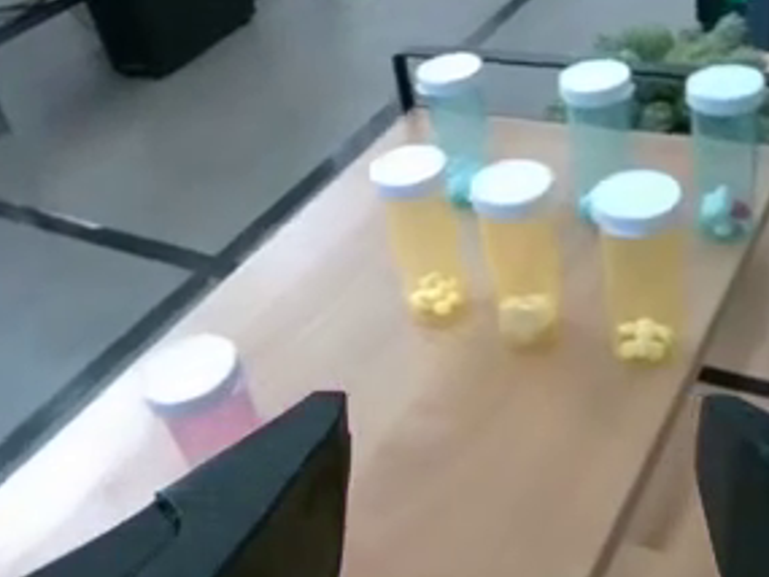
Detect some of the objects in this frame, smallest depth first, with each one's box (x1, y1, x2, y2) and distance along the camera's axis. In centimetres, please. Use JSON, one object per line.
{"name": "pink container with lid", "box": [140, 334, 262, 466], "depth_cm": 22.5}
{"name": "yellow container with lid", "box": [591, 170, 688, 364], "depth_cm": 26.0}
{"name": "yellow container with lid", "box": [469, 159, 561, 348], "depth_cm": 27.2}
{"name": "teal container with lid", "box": [685, 65, 766, 240], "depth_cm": 30.1}
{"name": "yellow container with lid", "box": [370, 146, 469, 326], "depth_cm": 30.6}
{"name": "teal container with lid", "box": [559, 59, 637, 221], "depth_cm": 32.4}
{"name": "teal container with lid", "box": [416, 51, 488, 208], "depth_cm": 35.0}

